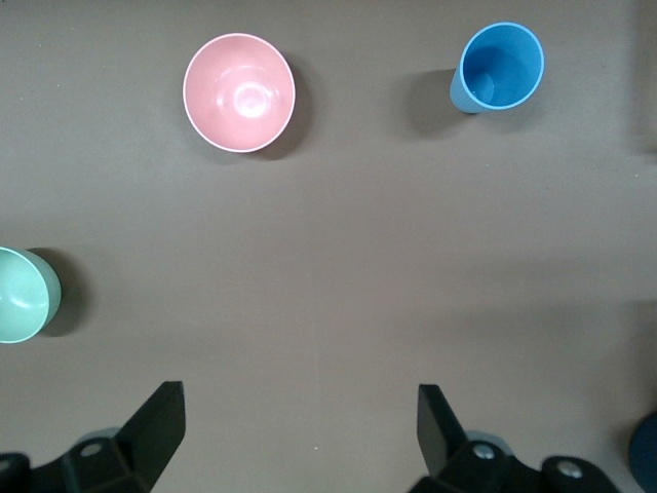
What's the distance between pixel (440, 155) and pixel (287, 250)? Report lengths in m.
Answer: 0.240 metres
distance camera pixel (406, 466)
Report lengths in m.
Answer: 0.591 metres
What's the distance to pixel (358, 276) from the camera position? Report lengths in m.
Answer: 0.550 metres
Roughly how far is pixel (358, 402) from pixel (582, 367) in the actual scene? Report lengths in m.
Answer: 0.317 metres
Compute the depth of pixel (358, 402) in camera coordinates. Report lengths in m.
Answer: 0.580 metres
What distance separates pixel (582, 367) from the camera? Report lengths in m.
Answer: 0.547 metres
